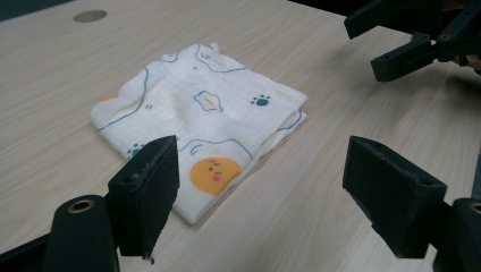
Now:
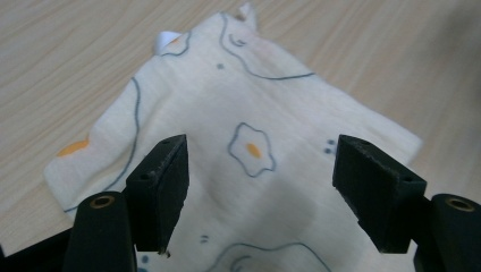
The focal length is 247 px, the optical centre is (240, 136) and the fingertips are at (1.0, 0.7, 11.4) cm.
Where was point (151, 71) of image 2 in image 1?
[155, 66]
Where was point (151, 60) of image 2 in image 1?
[156, 62]
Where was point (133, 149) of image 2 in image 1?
[141, 100]
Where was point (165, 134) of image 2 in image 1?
[159, 95]
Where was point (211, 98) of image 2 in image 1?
[188, 81]
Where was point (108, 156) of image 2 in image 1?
[128, 101]
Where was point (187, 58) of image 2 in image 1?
[176, 63]
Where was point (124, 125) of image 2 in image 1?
[138, 87]
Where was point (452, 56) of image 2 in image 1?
[337, 69]
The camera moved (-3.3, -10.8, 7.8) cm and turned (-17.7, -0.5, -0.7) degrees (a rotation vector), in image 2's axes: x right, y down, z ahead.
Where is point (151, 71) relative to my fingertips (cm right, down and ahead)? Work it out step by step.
In image 1: (155, 66)
Lens distortion: small
Without the rotation = (155, 66) rotated by (17.7, 0.5, 0.7) degrees = (146, -28)
Parallax in y = -28 - 71 = -99 px
Pixels from centre = -28 - 136 = -164 px
Depth = (focal length × move down - pixels from centre × move ahead) / parallax = (247 × (-10.8) - (-164) × 7.8) / (-99) = (-2667.6 - (-1279.2)) / (-99) = -1388.4 / (-99) = 14.0 cm
Right of the camera = (x - centre x) × depth / focal length = (151 - 240) × 14.0 / 247 = -5.0 cm
Down from the camera = (y - centre y) × depth / focal length = (71 - 136) × 14.0 / 247 = -3.7 cm
Offset = (right, down, depth) - fingertips = (-5.0, -3.7, 14.0) - (1.0, 0.7, 11.4) = (-6.0, -4.4, 2.6) cm
Would the fingertips close on that exact spot? no
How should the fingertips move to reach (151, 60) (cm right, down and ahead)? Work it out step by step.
In image 1: (156, 62)
Lens distortion: small
Without the rotation = (156, 62) rotated by (17.7, 0.5, 0.7) degrees = (147, -34)
Parallax in y = -34 - 60 = -94 px
Pixels from centre = -34 - 136 = -170 px
Depth = (focal length × move down - pixels from centre × move ahead) / parallax = (247 × (-10.8) - (-170) × 7.8) / (-94) = (-2667.6 - (-1326)) / (-94) = -1341.6 / (-94) = 14.3 cm
Right of the camera = (x - centre x) × depth / focal length = (151 - 240) × 14.3 / 247 = -5.2 cm
Down from the camera = (y - centre y) × depth / focal length = (60 - 136) × 14.3 / 247 = -4.4 cm
Offset = (right, down, depth) - fingertips = (-5.2, -4.4, 14.3) - (1.0, 0.7, 11.4) = (-6.2, -5.1, 2.9) cm
Would the fingertips close on that exact spot? no
